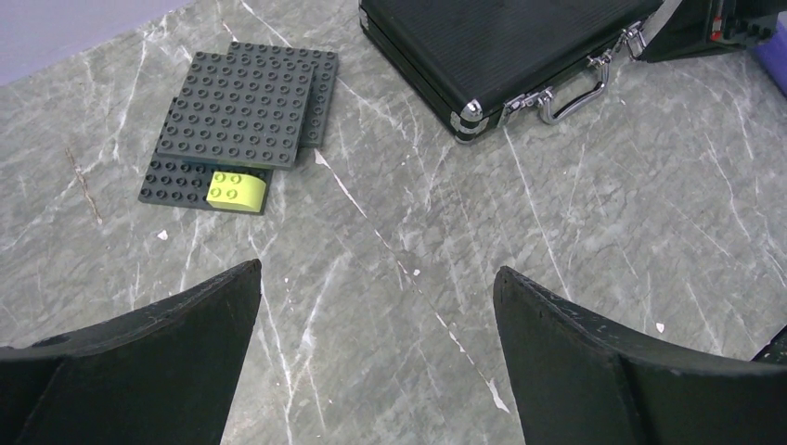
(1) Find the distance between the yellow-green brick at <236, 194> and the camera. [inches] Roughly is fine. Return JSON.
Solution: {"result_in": 15}
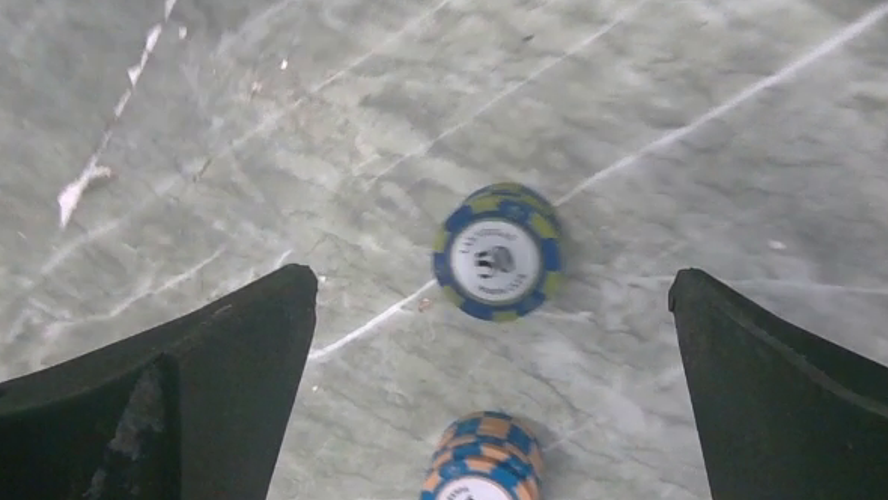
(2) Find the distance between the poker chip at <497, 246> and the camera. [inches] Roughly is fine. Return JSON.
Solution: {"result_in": 8}
